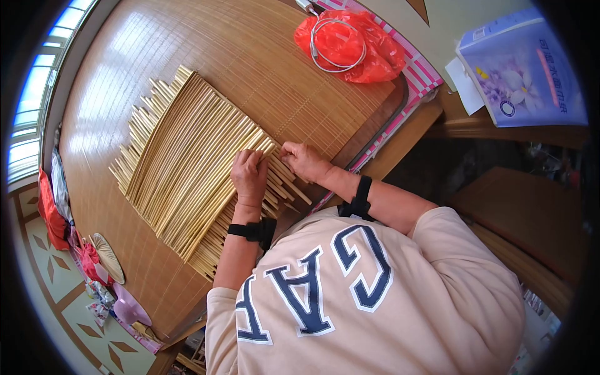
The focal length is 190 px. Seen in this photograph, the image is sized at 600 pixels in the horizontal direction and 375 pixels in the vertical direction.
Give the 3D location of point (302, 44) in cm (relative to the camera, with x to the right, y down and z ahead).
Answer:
(0.3, -32.3, 35.4)

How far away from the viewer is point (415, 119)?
1.373 feet

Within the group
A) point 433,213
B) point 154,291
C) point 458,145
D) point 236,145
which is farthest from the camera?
point 458,145

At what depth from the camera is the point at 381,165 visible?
44.7 cm

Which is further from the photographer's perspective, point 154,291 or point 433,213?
point 154,291

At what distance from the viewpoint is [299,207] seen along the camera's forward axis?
0.46 meters

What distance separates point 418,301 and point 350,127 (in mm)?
381

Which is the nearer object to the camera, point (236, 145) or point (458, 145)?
point (236, 145)

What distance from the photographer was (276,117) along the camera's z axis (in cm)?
42.6

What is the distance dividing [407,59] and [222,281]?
628 millimetres

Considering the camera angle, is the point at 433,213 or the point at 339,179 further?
the point at 339,179

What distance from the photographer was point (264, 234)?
38.8cm

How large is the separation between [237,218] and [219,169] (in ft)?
0.50

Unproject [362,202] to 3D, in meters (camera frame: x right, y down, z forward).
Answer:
(0.110, 0.032, 0.337)

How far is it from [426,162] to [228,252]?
4.677 ft

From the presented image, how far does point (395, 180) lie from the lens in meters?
1.36

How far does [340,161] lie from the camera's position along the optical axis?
437mm

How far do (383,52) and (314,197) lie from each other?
38.9 centimetres

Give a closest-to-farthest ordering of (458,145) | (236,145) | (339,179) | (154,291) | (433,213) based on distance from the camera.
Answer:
(433,213)
(339,179)
(236,145)
(154,291)
(458,145)

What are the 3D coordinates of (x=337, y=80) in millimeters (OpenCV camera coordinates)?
(85, -247, 398)

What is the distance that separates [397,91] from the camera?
39.6cm

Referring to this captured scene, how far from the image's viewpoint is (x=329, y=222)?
309mm

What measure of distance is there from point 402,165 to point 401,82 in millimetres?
1029
